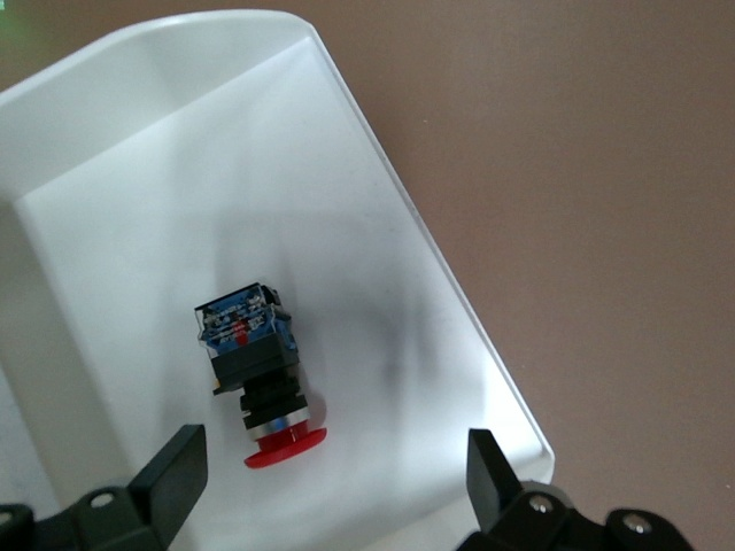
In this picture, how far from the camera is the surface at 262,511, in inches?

about 8.7 inches

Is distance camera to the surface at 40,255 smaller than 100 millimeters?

nope

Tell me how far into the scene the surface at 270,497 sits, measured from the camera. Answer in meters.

about 0.221 meters

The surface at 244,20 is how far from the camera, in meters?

about 0.203 meters

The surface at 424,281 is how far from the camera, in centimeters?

about 22.2 centimeters

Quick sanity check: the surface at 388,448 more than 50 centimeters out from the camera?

nope

